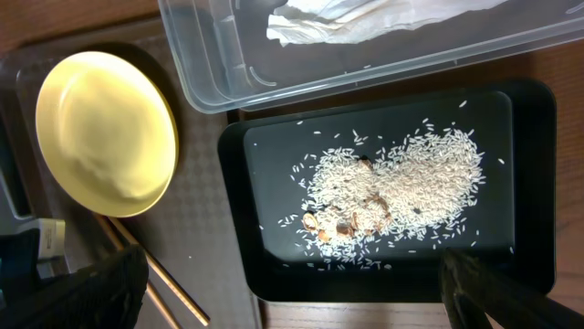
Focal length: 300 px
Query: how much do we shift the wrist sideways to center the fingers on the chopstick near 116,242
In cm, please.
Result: 22.5cm to the left
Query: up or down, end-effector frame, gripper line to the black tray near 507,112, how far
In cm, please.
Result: 0.6cm up
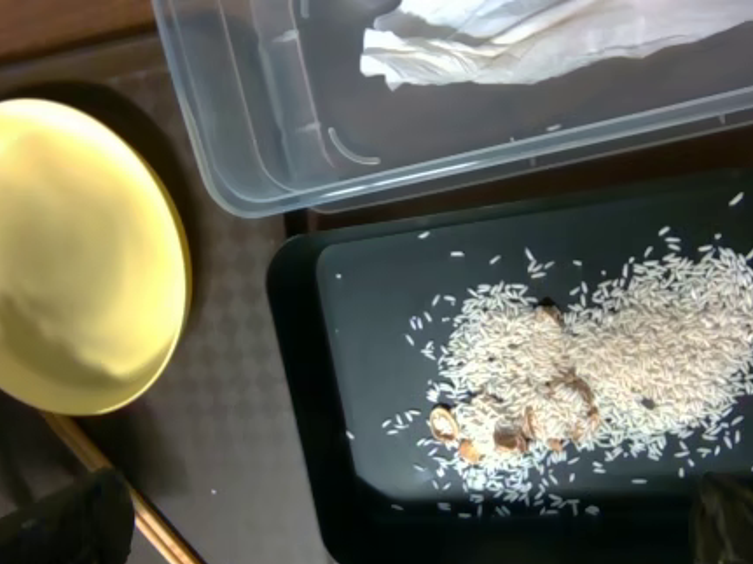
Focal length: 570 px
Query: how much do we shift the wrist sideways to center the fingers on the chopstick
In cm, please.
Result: 16.0cm to the left
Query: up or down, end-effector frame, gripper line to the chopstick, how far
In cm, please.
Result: 22.5cm down
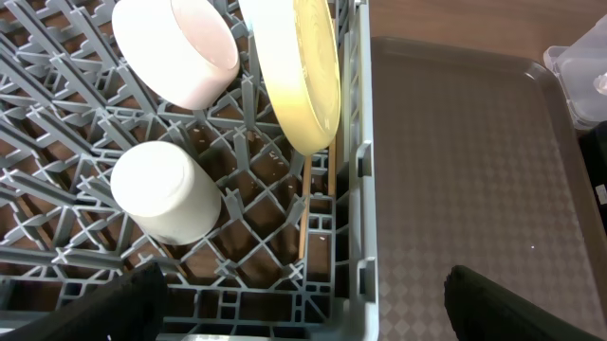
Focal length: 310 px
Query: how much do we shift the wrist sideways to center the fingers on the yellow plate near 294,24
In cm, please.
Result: 0.7cm to the left
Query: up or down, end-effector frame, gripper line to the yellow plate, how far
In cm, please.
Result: 7.0cm up
